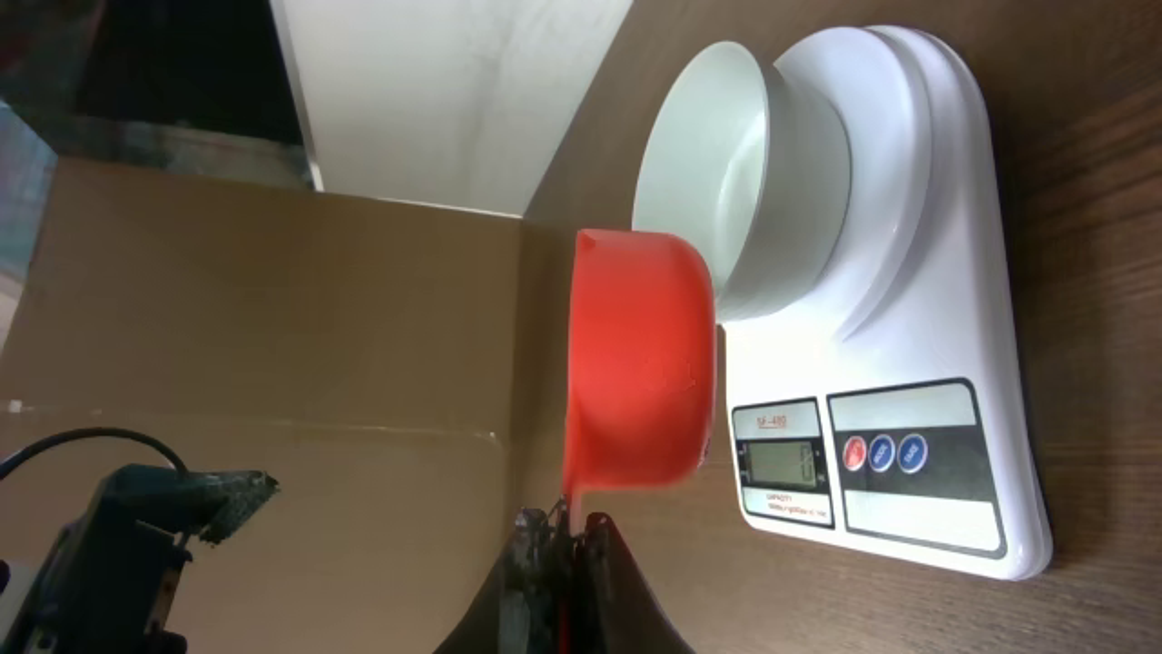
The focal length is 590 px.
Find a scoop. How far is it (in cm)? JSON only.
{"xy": [640, 409], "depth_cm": 10.4}
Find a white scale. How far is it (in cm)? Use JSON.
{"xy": [885, 471], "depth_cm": 22.0}
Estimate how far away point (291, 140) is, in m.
1.057
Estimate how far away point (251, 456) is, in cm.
90.2
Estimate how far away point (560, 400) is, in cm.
72.7
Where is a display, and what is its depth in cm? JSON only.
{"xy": [781, 462], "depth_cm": 27.8}
